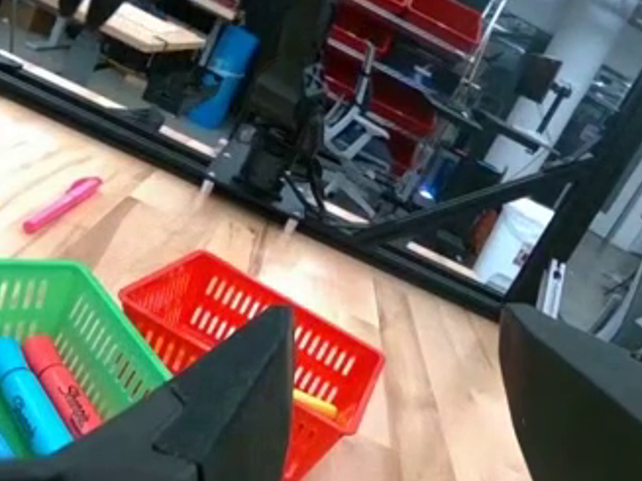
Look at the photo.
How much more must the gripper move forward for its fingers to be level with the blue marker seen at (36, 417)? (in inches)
5.9 inches
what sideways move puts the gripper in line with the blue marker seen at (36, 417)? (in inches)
6.1 inches left
